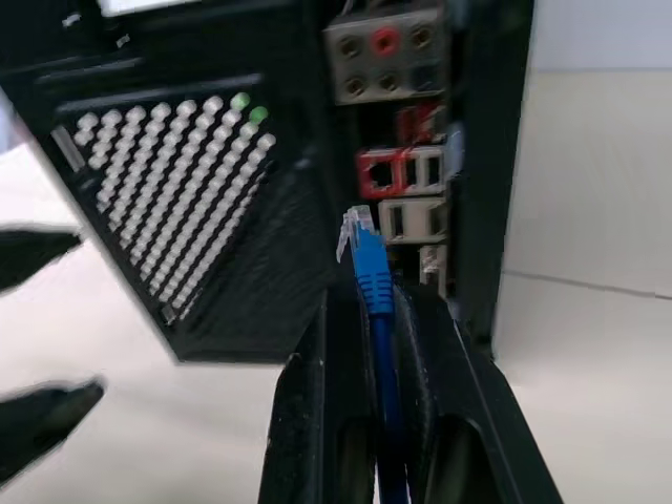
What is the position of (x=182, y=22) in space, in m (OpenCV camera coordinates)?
(-0.048, -0.074, 0.132)

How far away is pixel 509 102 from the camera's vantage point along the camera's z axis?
0.14m

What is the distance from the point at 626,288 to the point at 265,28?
242 mm

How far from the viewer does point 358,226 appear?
10.7 cm

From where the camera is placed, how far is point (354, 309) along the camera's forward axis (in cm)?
7.5

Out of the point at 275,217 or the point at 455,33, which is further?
the point at 275,217

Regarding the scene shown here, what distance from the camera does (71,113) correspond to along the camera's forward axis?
159 mm

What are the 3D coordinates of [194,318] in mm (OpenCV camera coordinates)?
(-75, 37, 229)

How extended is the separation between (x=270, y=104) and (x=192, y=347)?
0.518 ft

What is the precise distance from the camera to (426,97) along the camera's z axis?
14.1cm

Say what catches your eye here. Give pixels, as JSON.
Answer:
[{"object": "blue cable", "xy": [373, 275]}]

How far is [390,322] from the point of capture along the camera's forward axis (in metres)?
0.08

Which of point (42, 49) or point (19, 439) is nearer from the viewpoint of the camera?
point (19, 439)

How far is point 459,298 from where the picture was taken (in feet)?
0.64

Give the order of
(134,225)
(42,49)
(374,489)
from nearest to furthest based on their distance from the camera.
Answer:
(374,489)
(42,49)
(134,225)

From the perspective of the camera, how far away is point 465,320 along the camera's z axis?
20.3 cm

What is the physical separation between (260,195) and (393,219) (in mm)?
56

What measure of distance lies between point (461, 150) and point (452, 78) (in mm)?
27
